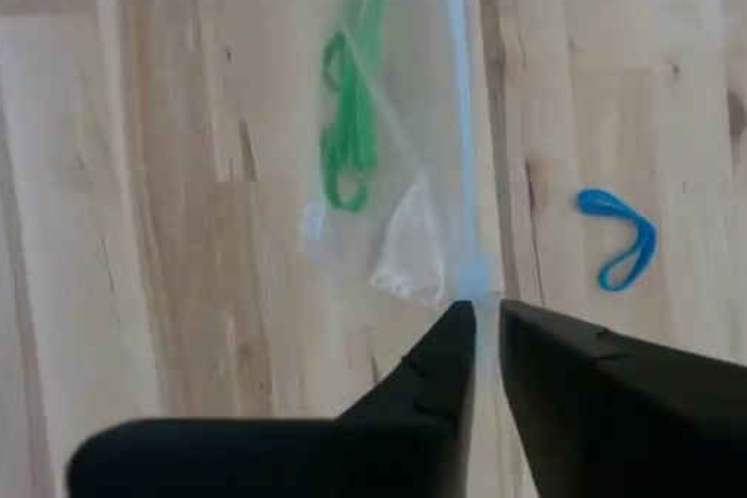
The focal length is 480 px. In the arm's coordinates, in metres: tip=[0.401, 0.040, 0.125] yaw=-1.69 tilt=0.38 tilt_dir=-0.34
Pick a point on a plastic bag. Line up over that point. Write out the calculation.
Plastic bag: at (388, 218)
Going straight down, the gripper lands at: (438, 276)
Offset right in the image ≈ -0.025 m
Offset up in the image ≈ 0.028 m
Image right, in the arm's axes = (cos(yaw), sin(yaw)) = (cos(-1.69), sin(-1.69)) = (-0.119, -0.993)
Image up, in the arm's axes = (-sin(yaw), cos(yaw)) = (0.993, -0.119)
Move = offset right × image right + offset up × image up = -0.025 × (-0.119, -0.993) + 0.028 × (0.993, -0.119) = (0.031, 0.021) m
Target = tip + move = (0.401, 0.040) + (0.031, 0.021) = (0.432, 0.061) m
Distance to move = √(0.031² + 0.021²) = 0.037 m
Lined up to begin with (within 0.02 m)? 0.037 ≥ 0.02, so no
